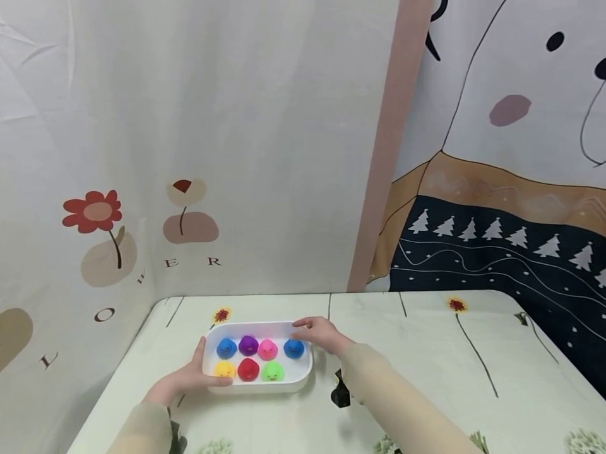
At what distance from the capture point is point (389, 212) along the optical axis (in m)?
0.710

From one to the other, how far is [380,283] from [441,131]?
0.451 meters

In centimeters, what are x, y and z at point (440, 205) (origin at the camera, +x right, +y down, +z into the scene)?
(32.1, -5.5, 71.6)

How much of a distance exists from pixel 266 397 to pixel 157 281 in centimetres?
44.6

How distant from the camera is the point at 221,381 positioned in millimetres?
560

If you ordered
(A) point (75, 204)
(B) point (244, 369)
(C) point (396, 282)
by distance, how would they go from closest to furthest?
1. (A) point (75, 204)
2. (B) point (244, 369)
3. (C) point (396, 282)

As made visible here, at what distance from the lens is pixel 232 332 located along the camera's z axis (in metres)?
0.711

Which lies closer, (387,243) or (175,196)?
(175,196)

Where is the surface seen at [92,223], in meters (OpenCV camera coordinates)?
(-0.407, -0.007, 0.555)

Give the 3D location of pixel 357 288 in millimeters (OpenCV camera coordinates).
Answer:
(154, 192, 850)

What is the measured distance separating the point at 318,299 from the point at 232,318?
0.799ft

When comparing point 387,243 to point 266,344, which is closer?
point 266,344

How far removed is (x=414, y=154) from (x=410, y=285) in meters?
0.418

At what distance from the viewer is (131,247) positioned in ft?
2.150

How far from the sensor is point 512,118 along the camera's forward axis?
22.92 inches

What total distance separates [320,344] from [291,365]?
13.4 cm

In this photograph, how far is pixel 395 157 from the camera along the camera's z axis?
629 millimetres

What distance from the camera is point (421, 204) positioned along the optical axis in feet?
2.358

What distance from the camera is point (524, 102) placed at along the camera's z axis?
565 mm

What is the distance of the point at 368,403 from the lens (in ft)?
1.400

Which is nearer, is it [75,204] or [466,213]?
[75,204]

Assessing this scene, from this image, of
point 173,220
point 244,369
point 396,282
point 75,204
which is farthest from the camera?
point 396,282

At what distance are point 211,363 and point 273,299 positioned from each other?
0.260 m
